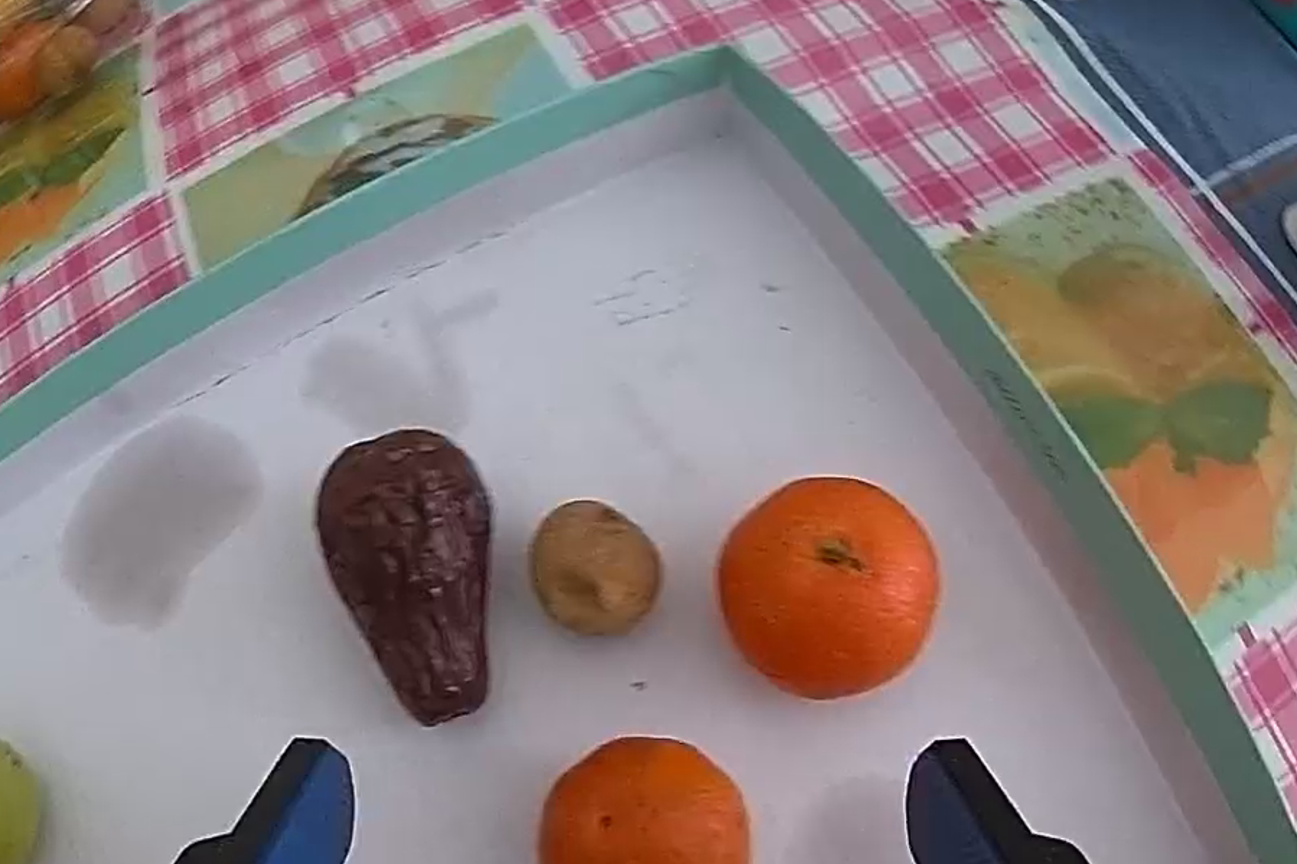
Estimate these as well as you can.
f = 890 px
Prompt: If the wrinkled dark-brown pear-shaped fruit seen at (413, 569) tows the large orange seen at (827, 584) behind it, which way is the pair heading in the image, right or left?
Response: left

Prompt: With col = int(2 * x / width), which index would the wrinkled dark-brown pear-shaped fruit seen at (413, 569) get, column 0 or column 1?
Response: column 0

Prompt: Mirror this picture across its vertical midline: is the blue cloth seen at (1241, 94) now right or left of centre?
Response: left

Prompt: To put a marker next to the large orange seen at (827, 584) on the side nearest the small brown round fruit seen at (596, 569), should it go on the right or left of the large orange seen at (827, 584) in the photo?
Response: left

